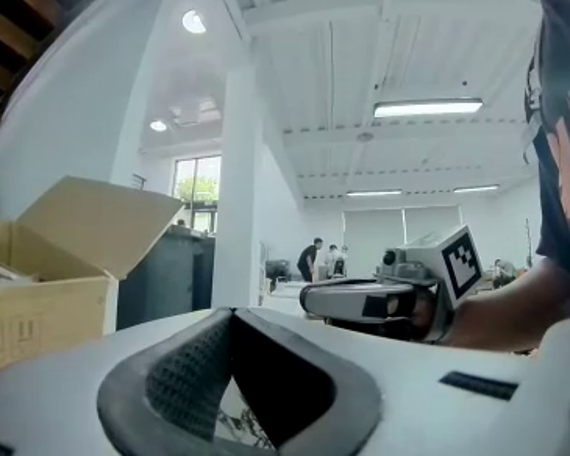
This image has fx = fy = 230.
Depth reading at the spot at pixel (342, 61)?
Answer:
1.91 m
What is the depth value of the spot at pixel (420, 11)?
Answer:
1.19 m
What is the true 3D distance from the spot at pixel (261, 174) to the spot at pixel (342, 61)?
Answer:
1.41 m
